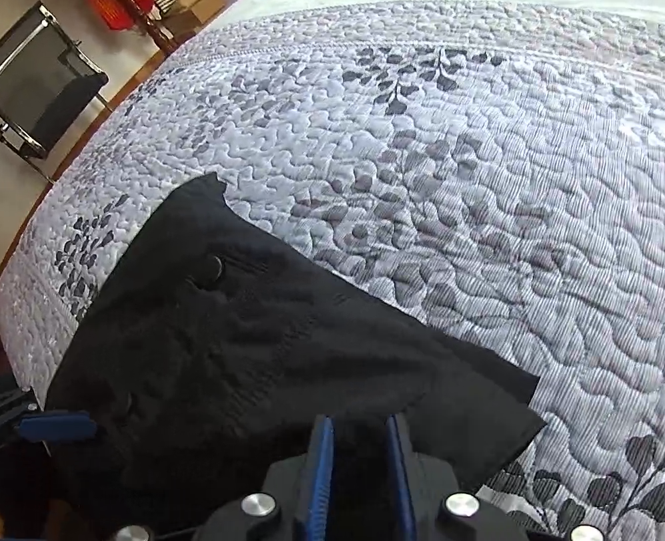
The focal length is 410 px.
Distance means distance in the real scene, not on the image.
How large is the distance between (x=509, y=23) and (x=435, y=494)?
0.523 meters

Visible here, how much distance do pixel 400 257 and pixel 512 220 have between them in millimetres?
80

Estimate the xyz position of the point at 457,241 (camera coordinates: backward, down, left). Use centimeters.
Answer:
(-25.9, -2.0, -8.1)

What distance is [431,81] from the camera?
0.380m

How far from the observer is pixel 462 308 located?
235 mm

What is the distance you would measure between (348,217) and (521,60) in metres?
0.256

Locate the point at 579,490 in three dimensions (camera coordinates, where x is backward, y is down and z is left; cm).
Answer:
(-15.3, 10.5, -12.2)

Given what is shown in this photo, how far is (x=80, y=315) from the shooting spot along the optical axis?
418 millimetres

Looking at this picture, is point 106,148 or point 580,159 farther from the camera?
point 106,148

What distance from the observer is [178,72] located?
70.3 cm

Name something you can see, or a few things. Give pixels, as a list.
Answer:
- pants [257,345]
- black chair [37,85]

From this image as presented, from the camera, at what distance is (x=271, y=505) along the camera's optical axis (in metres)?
0.073

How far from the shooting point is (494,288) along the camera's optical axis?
233mm

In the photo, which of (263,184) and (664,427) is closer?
(664,427)

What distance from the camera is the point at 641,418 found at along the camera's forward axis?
0.508ft

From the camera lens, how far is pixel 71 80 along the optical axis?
1658 millimetres

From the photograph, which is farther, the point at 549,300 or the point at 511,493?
the point at 549,300

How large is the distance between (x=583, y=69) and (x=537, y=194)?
0.627 ft
